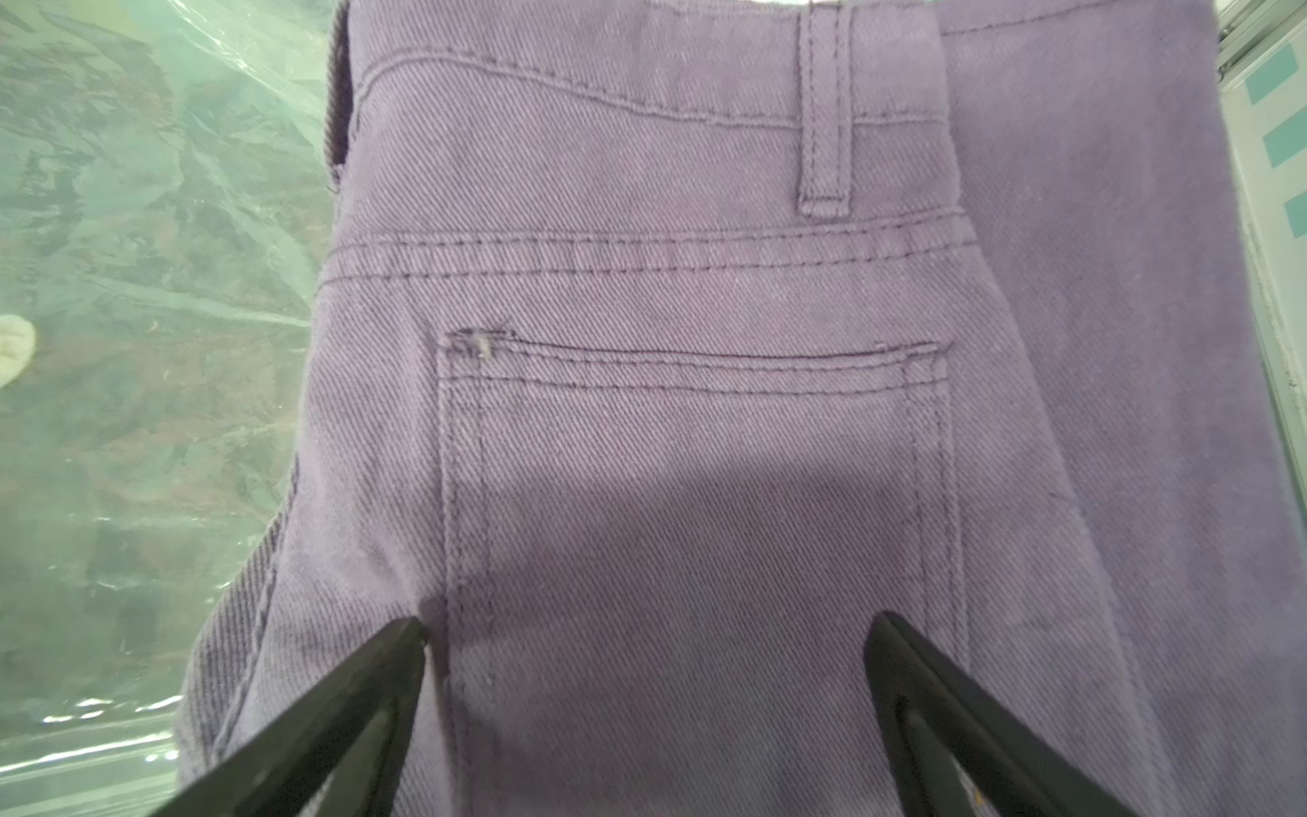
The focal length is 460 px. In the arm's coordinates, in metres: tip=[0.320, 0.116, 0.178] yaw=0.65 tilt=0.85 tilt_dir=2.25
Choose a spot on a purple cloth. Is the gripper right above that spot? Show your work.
Purple cloth: at (783, 335)
Going straight down, the gripper lands at: (647, 651)
Error right in the picture ≈ 0.035 m
Error up in the picture ≈ 0.070 m
Picture right, in the arm's axes = (cos(yaw), sin(yaw)) = (cos(0.65), sin(0.65)) = (0.796, 0.605)
Picture up, in the arm's axes = (-sin(yaw), cos(yaw)) = (-0.605, 0.796)
Move = error right × picture right + error up × picture up = 0.035 × (0.796, 0.605) + 0.070 × (-0.605, 0.796) = (-0.014, 0.077) m
Target = tip + move = (0.320, 0.116) + (-0.014, 0.077) = (0.306, 0.193) m
Length of the move = √((-0.014)² + 0.077²) = 0.078 m
Lined up (within 0.02 m)? 0.078 ≥ 0.02, so no
